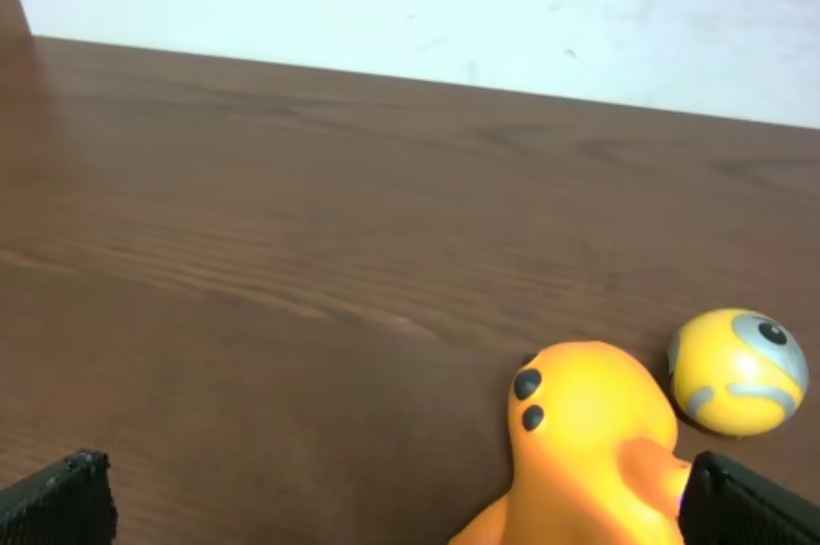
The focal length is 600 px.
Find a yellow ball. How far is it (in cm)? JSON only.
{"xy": [736, 354], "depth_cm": 25.5}
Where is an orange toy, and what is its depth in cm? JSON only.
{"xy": [579, 533], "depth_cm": 18.8}
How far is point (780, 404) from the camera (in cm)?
25.4
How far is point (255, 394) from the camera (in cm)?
29.4
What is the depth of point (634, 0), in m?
0.516
